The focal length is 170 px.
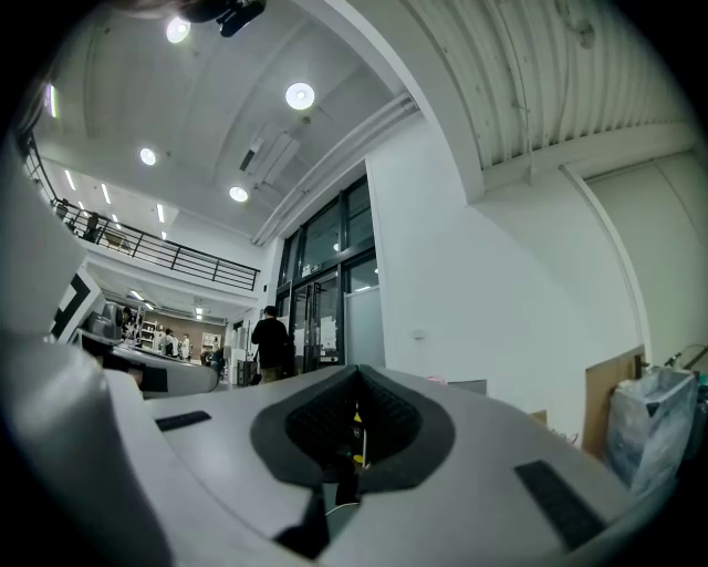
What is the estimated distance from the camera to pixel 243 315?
5.475 meters

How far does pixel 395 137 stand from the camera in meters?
2.397

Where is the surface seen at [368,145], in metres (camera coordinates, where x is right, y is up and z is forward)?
(0.240, 2.775, 2.789)

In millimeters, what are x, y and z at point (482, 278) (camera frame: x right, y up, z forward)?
(1051, 46, 1204)

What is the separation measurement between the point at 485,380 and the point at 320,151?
4.751 metres

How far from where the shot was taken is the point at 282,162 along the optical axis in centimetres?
326.2

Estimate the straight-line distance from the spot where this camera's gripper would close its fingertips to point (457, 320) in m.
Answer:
1.460

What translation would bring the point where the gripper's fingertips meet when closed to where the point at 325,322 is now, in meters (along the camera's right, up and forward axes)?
(-0.525, -0.610, 2.682)

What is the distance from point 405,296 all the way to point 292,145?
154.74 inches

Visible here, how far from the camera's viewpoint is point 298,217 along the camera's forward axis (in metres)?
4.149

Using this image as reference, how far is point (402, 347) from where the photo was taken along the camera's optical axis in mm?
1528

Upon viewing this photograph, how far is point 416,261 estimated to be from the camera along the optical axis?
1.654 meters

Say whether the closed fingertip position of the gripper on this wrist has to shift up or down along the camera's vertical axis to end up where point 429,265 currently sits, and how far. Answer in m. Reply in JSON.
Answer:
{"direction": "up", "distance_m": 0.236}

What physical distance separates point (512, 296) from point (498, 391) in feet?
2.420

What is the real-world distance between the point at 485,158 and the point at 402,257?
1344 mm

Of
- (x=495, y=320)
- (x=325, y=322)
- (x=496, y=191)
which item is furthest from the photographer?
(x=325, y=322)

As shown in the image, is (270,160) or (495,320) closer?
(495,320)

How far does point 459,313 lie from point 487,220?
35.20 inches

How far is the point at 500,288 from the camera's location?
1093 mm

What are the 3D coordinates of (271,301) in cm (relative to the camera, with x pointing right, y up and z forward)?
(-226.5, -47.1, 414.7)

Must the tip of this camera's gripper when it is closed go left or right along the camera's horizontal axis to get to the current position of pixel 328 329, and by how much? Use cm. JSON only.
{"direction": "left", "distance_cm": 47.4}

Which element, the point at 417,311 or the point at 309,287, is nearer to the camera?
the point at 417,311

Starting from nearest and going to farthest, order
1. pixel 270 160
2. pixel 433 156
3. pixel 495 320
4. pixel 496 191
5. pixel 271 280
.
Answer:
pixel 495 320 < pixel 496 191 < pixel 433 156 < pixel 270 160 < pixel 271 280

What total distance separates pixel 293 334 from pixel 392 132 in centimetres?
451.5

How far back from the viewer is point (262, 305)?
4.180 meters

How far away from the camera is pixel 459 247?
1390 mm

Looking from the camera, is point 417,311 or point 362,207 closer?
point 417,311
